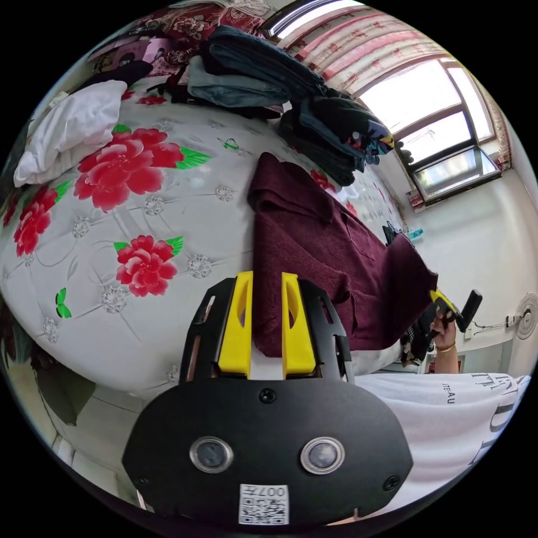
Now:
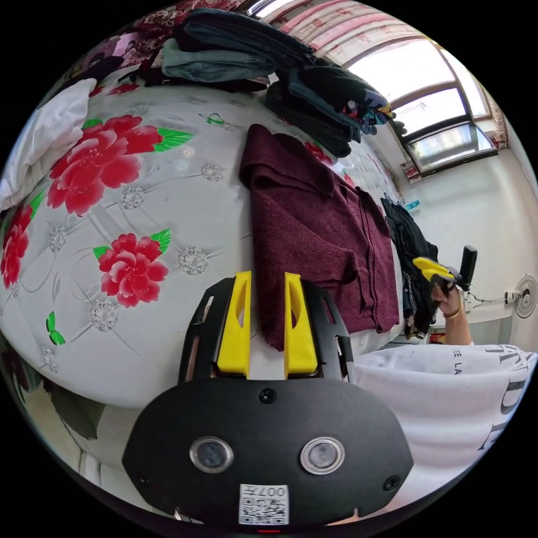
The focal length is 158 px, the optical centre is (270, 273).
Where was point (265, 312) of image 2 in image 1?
[257, 319]
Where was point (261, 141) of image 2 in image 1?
[270, 169]
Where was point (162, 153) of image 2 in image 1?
[183, 171]
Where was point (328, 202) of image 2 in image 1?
[327, 227]
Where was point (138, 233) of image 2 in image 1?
[156, 237]
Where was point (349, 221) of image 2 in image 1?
[347, 246]
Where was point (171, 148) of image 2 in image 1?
[190, 167]
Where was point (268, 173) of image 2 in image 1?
[272, 198]
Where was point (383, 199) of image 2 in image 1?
[385, 227]
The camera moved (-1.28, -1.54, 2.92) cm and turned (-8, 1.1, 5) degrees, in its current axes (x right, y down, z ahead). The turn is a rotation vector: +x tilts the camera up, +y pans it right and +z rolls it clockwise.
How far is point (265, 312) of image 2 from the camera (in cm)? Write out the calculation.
In image 1: (257, 319)
Lens distortion: small
With the camera's turn undone = (257, 319) rotated by (8, -1.1, -5) degrees = (257, 297)
Parallax in y = 297 - 312 = -15 px
Pixels from centre = 297 - 273 = 24 px
Depth = (focal length · move down - pixels from centre · move ahead) / parallax = (158 · (-1.54) - 24 · 2.92) / (-15) = (-243.32 - 70.08) / (-15) = -313.4 / (-15) = 20.9 cm
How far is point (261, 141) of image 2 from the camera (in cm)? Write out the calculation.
In image 1: (270, 169)
Lens distortion: too large to triangulate
Estimated depth ≈ 24.9 cm
